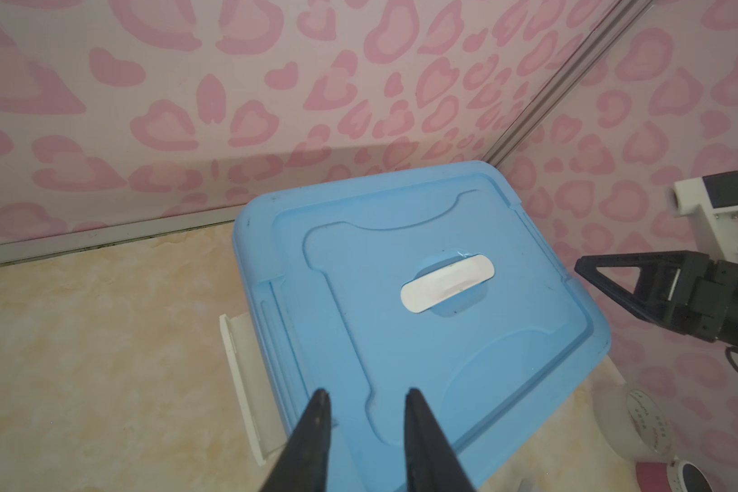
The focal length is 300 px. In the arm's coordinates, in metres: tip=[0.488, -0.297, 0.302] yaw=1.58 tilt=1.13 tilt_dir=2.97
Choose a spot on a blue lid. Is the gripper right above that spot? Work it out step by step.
Blue lid: at (498, 352)
Spot straight below the gripper: (261, 450)
Offset right in the picture: about 0.166 m
Offset up in the picture: about 0.058 m
Picture right, in the arm's axes = (cos(yaw), sin(yaw)) = (cos(1.58), sin(1.58)) = (-0.009, 1.000)
Picture up, in the arm's axes = (-sin(yaw), cos(yaw)) = (-1.000, -0.009)
Move = offset right * picture right + offset up * picture up = 0.166 * (-0.009, 1.000) + 0.058 * (-1.000, -0.009) = (-0.059, 0.165) m
Target = tip + move = (0.488, -0.297) + (-0.059, 0.165) = (0.429, -0.132) m
Length of the move = sqrt((-0.059)^2 + 0.165^2) = 0.175 m
Lined up (within 0.02 m)? 0.175 >= 0.02, so no
